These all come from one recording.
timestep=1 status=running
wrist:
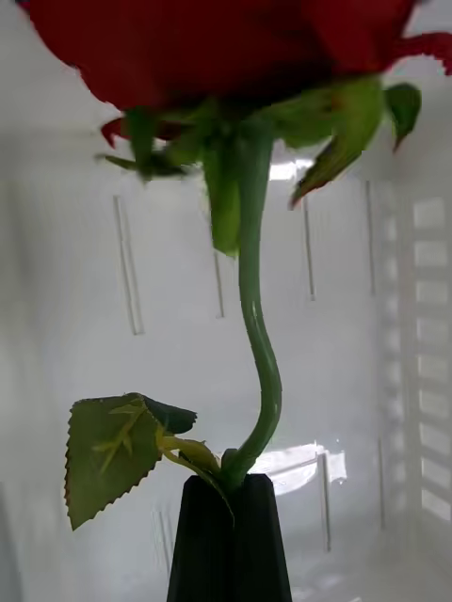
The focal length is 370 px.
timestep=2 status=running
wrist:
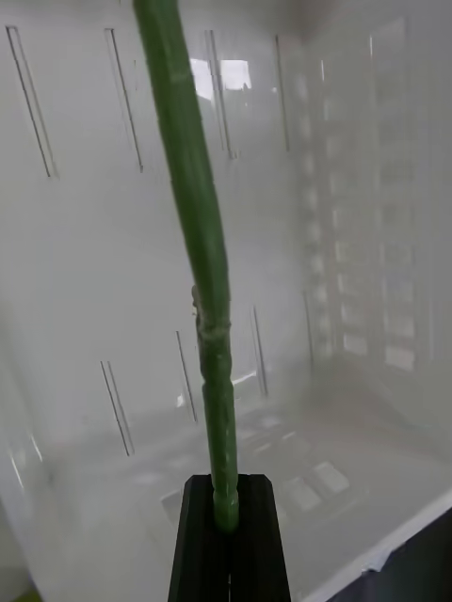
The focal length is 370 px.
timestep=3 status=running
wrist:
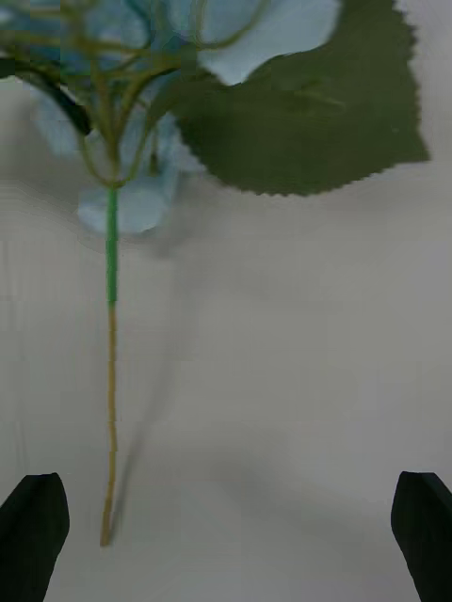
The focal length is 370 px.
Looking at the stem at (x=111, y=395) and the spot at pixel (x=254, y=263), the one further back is the stem at (x=111, y=395).
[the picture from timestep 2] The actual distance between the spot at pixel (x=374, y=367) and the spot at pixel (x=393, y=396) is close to 24 mm.
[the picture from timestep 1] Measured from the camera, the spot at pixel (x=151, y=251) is 204 mm away.
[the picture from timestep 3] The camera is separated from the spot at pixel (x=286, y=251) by 162 mm.
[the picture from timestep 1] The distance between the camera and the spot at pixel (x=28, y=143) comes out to 182 mm.
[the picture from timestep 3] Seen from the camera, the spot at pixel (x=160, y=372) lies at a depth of 188 mm.
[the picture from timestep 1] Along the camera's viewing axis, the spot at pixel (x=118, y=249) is 198 mm out.
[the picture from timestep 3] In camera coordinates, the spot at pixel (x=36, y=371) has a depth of 209 mm.
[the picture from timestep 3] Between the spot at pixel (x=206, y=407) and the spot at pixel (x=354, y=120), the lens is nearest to the spot at pixel (x=354, y=120).
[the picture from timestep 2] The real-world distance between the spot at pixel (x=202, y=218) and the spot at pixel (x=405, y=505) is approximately 240 mm.
